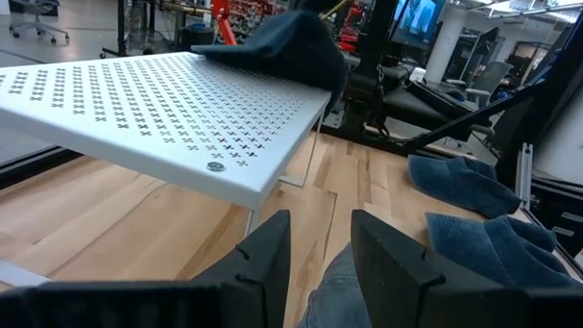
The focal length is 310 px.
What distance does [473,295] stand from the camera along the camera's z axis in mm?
45

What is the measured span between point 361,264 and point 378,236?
0.050ft

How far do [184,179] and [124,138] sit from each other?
1.66 inches

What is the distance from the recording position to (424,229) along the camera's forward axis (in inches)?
15.78

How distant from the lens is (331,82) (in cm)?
39.9

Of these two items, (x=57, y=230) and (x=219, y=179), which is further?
(x=57, y=230)

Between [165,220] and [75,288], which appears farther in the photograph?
[165,220]

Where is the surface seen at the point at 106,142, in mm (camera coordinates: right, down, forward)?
(-102, -12, 171)

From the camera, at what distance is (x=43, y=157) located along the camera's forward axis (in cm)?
36.3

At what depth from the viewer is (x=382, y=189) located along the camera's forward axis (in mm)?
470

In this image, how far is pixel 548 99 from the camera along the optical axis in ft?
1.52

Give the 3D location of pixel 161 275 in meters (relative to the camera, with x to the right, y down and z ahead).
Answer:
(-0.113, 0.097, 0.268)

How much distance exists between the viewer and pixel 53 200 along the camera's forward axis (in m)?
0.32

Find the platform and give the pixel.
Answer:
[128, 97]

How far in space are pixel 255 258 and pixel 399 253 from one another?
0.110 feet

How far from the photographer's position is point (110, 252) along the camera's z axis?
27.9cm

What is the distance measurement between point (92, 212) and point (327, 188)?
0.29 metres

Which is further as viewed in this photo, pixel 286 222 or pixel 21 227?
pixel 21 227
